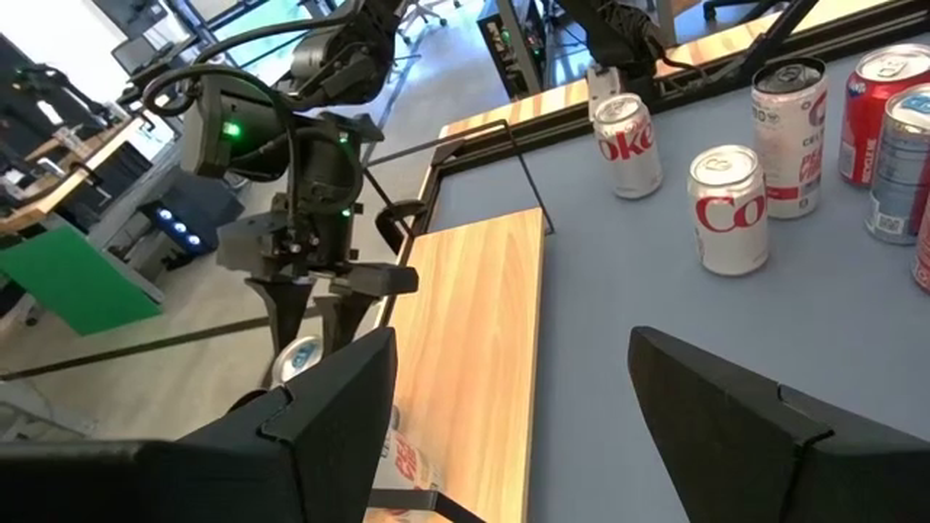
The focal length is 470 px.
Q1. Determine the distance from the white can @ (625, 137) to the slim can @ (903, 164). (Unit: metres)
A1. 0.258 m

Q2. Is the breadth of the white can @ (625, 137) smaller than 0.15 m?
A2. Yes

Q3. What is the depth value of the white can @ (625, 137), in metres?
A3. 0.562 m

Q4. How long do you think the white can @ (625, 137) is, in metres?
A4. 0.131 m

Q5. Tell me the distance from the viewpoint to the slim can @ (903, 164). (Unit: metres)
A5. 0.377 m

